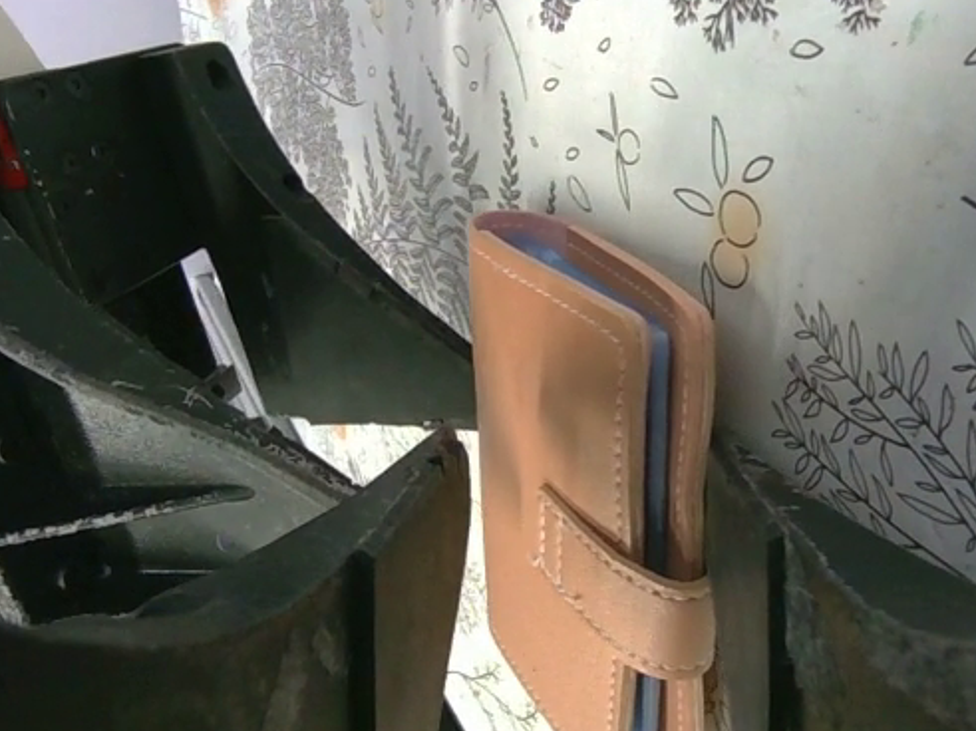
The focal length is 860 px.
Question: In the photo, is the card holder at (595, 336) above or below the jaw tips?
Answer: Above

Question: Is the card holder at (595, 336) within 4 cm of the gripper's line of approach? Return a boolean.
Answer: True

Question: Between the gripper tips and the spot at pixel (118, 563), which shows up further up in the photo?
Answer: The gripper tips

